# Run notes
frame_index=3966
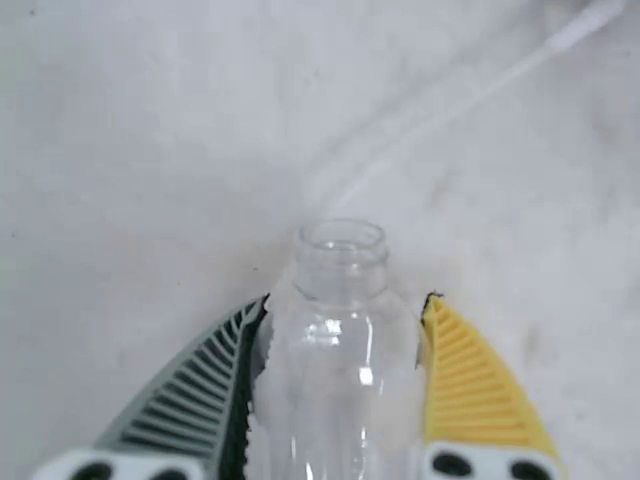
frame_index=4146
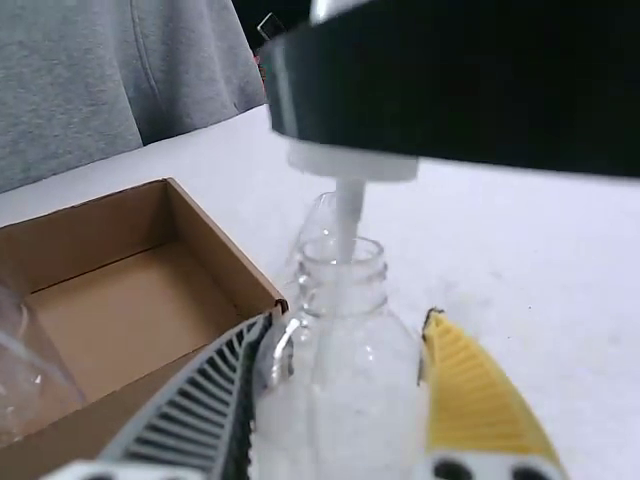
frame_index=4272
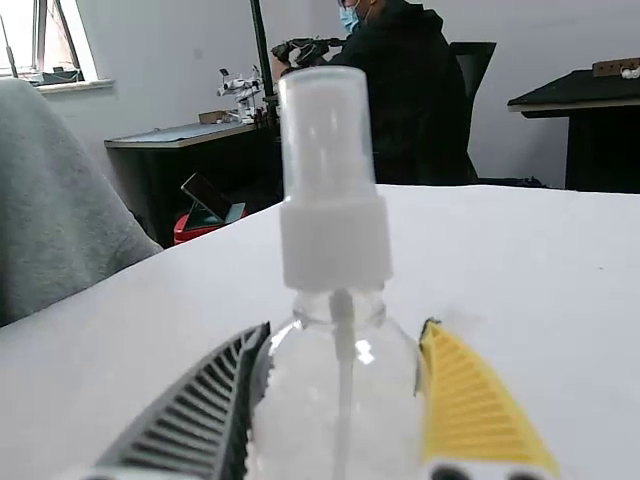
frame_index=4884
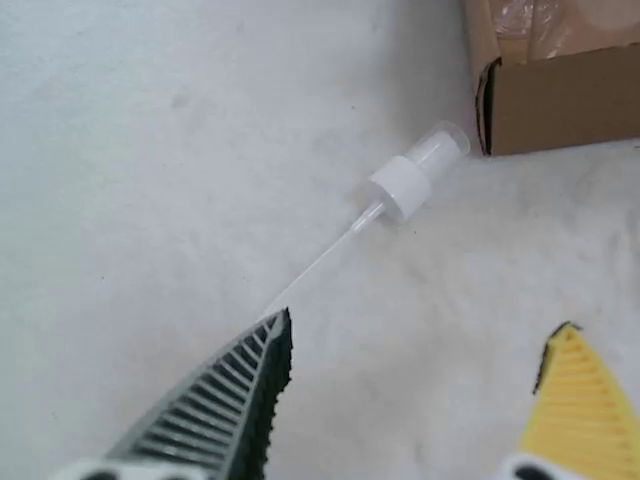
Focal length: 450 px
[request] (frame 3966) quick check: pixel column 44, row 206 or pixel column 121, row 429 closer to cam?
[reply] pixel column 121, row 429
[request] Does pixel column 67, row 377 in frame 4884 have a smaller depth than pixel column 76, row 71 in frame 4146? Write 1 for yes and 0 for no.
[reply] 1
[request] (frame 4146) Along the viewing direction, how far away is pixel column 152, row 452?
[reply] about 0.077 m
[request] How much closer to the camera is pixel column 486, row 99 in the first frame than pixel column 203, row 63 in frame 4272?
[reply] 2.389 m
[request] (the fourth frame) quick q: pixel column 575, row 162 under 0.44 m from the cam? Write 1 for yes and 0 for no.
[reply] 1
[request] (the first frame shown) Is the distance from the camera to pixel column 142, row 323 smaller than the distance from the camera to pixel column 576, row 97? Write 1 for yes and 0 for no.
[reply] 0
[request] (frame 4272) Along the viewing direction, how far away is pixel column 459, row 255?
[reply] about 0.346 m
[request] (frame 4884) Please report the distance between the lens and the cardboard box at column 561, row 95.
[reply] about 0.162 m
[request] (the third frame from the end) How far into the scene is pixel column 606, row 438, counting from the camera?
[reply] about 0.207 m
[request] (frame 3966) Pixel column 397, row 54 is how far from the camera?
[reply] about 0.127 m
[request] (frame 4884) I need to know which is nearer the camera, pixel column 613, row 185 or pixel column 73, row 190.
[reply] pixel column 613, row 185
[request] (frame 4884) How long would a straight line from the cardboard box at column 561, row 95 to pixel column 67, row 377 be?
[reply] about 0.232 m
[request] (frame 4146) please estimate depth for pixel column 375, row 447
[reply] about 0.099 m
